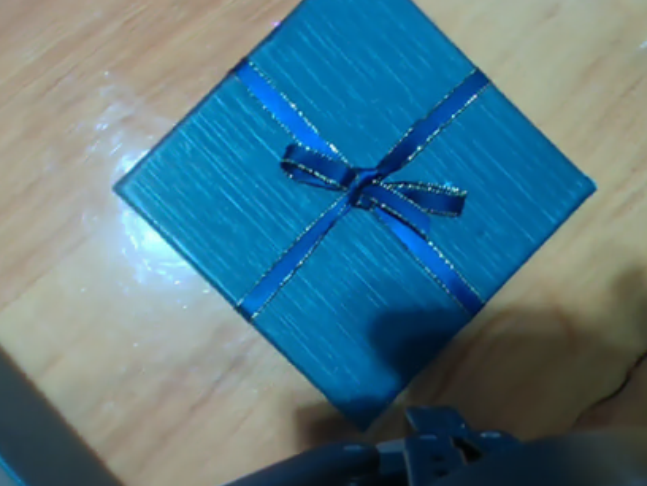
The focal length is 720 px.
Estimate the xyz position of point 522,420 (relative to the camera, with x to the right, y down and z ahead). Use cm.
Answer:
(9.6, 8.5, 34.7)

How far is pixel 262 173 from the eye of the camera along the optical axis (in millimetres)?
311

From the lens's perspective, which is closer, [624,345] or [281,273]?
[281,273]

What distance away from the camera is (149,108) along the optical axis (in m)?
0.340

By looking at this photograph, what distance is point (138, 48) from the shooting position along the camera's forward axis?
0.341m

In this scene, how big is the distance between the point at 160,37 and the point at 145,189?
0.083 metres

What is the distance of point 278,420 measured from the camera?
1.108 feet

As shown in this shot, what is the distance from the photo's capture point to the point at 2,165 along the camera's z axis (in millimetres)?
334

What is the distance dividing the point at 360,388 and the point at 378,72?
13.8cm

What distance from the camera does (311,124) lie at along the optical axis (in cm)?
30.9

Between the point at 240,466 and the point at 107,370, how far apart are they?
0.077 metres

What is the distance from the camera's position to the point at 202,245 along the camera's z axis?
0.307 m

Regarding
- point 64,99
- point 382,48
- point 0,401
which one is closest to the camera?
point 0,401

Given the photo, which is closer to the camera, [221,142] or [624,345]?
[221,142]

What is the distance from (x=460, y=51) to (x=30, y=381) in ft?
0.806

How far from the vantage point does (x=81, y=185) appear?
33.6cm

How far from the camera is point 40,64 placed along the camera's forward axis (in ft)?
1.107

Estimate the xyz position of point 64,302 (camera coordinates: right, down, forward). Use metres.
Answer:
(-0.121, 0.028, 0.333)

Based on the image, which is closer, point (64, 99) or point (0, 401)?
point (0, 401)

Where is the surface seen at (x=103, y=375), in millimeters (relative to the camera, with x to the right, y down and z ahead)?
(-103, 62, 333)

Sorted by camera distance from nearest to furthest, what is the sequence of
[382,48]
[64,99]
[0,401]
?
[0,401]
[382,48]
[64,99]

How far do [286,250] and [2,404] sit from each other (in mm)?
132

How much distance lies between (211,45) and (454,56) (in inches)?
4.50
